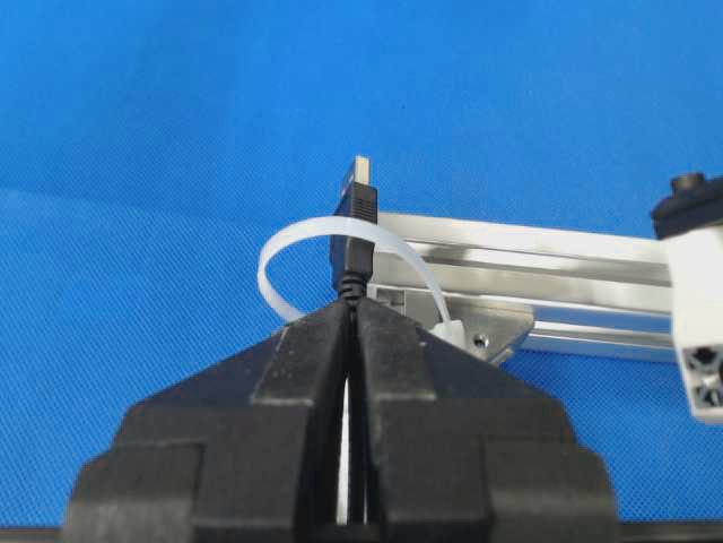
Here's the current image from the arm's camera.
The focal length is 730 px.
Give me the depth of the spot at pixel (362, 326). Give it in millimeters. 131mm
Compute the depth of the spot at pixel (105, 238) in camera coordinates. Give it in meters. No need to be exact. 0.25m
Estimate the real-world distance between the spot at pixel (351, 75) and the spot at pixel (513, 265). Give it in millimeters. 131mm
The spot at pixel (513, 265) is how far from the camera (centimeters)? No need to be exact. 22cm
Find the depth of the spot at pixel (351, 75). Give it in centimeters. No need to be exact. 31cm
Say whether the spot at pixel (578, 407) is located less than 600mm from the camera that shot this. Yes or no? Yes
